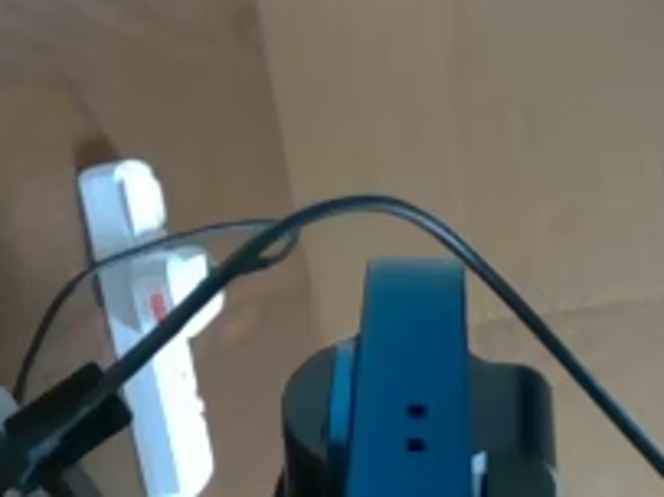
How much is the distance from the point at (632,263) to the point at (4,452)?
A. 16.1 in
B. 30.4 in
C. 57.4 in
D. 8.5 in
B
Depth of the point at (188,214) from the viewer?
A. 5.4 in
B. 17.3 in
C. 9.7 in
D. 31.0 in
D
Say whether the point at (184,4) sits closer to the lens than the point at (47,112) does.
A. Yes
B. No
B
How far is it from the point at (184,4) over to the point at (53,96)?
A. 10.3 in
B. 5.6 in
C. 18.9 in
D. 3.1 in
A
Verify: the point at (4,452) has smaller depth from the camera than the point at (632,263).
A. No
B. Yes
B
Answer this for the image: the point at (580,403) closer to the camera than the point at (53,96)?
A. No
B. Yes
A
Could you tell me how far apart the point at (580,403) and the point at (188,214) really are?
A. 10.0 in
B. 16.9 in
B
